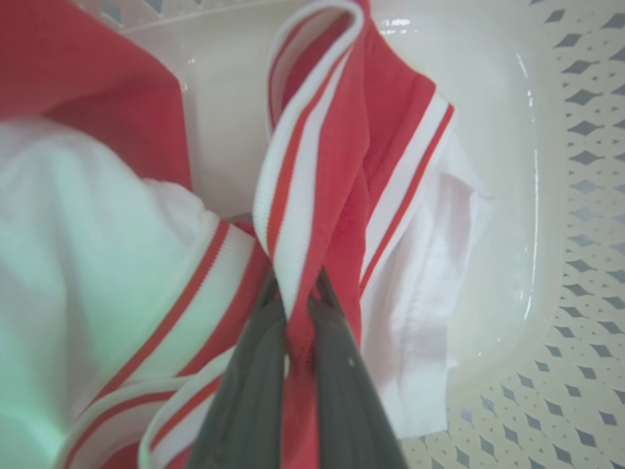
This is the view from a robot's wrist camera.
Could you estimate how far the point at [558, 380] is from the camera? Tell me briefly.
5.5 inches.
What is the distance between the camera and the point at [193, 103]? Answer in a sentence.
The depth is 5.6 inches.
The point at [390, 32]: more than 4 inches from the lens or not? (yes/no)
Yes.
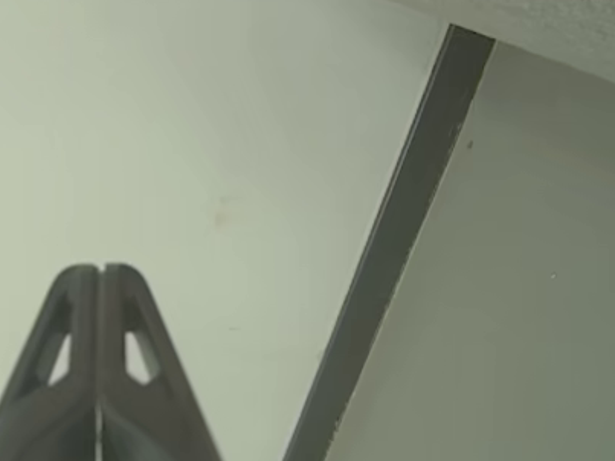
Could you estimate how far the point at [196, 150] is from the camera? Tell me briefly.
24.9 inches.
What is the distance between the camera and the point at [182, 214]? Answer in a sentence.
The depth is 25.7 inches.
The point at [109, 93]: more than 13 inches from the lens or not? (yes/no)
Yes.
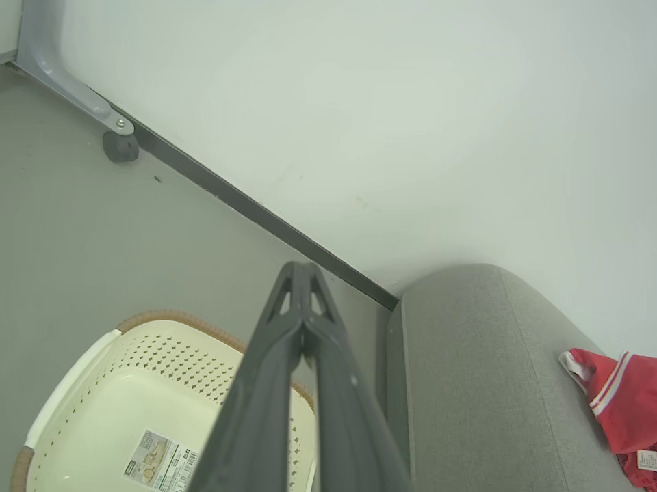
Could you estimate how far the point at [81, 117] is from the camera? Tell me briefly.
23.0 inches.
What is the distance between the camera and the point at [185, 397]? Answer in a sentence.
The depth is 18.0 inches.
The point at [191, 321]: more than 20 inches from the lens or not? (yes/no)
No.
